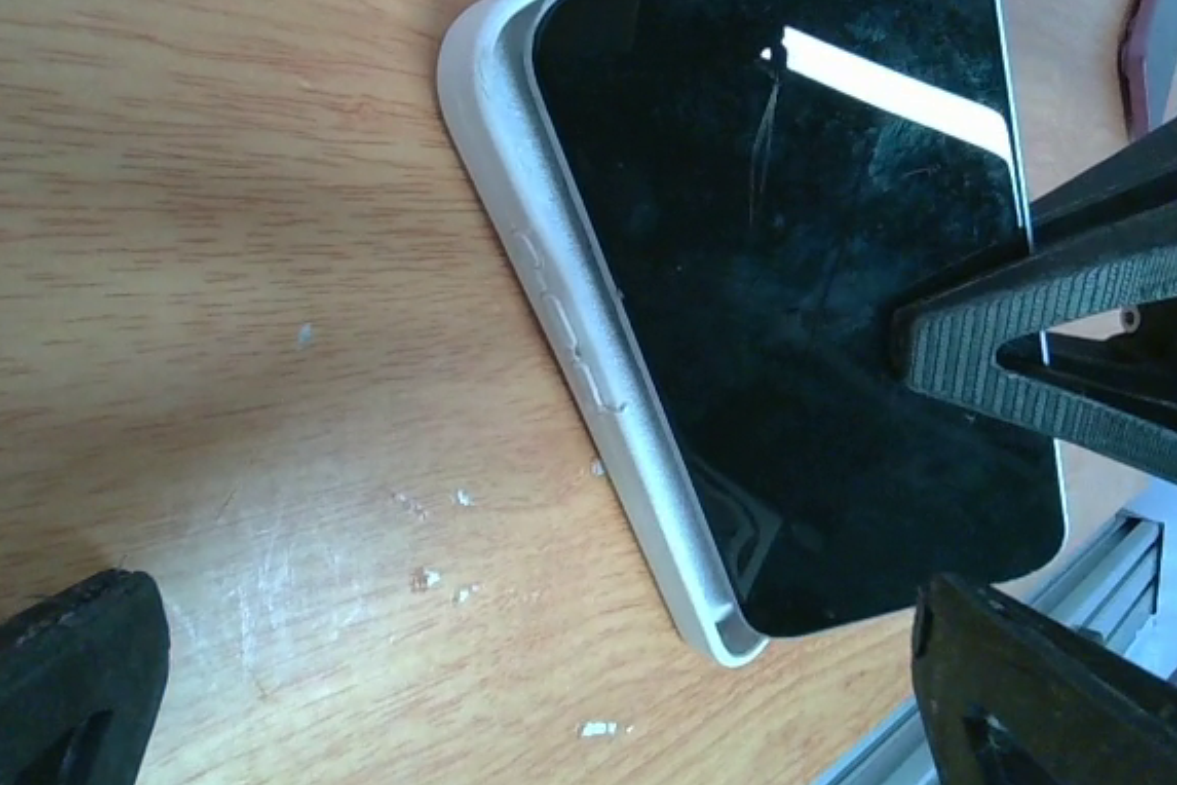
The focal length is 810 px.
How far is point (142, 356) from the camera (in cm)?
9.8
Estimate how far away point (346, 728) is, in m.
0.122
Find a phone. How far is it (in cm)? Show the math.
Position in the image: (771, 93)
Edges: (547, 282), (1026, 219)
Span in the image = √((1026 - 547)² + (282 - 219)²) = 483 px
Real span ≈ 8.1 cm
Distance from the camera = focal length × real span / span in the image = 810 × 8.1 / 483 = 13.6 cm
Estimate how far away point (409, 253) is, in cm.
12.3
